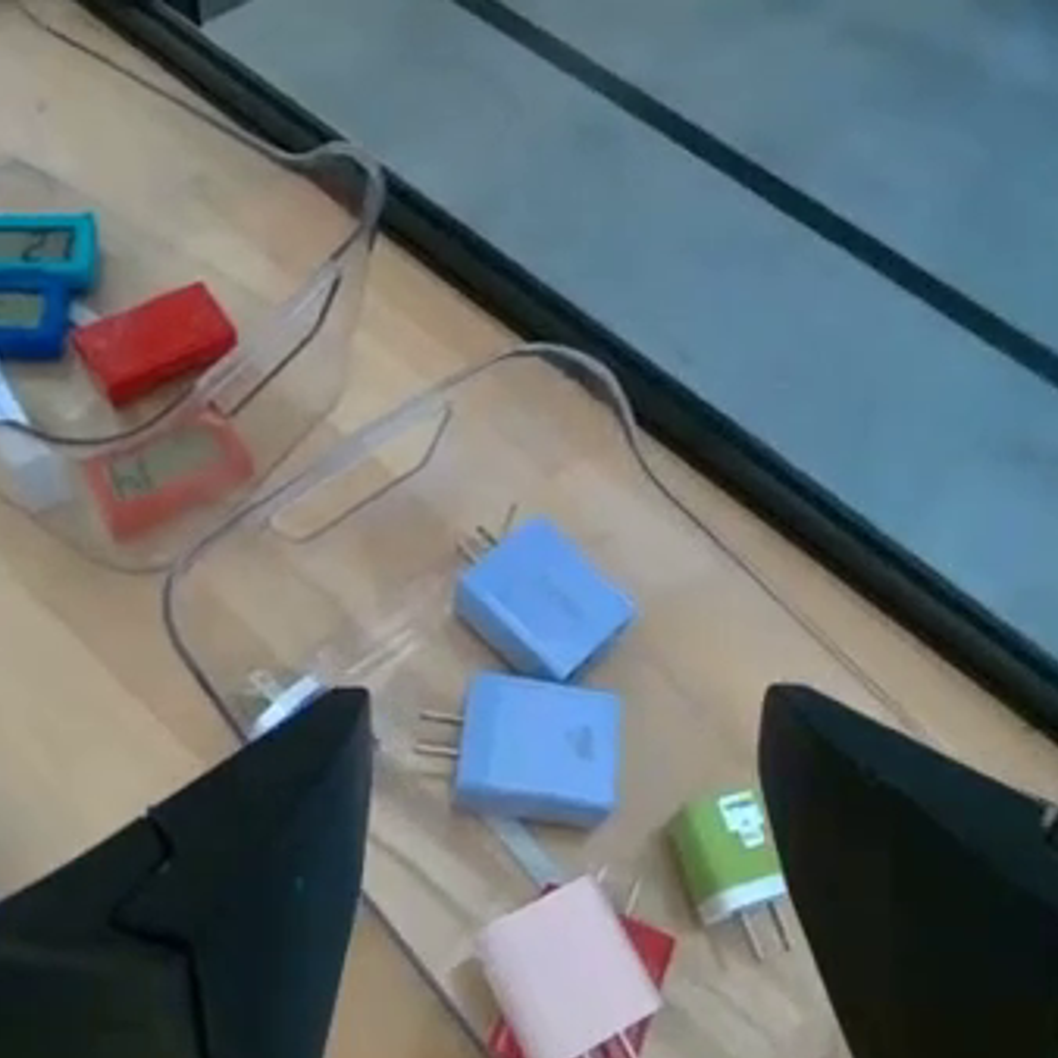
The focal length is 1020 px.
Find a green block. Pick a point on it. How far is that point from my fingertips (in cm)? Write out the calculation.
Where the fingertips would meet: pixel (582, 729), depth ≈ 10.9 cm
Green block: pixel (721, 840), depth ≈ 34.8 cm
Forward = object depth − fingertip depth = 34.8 − 10.9 = 23.9 cm
Right of the fingertips ≈ 7.1 cm
Down from the fingertips ≈ 7.9 cm
Distance = √(forward² + right² + down²) = √(23.9² + 7.1² + 7.9²) = 26.2 cm
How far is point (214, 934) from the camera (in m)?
0.062
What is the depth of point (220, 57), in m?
0.547
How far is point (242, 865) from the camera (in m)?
0.067
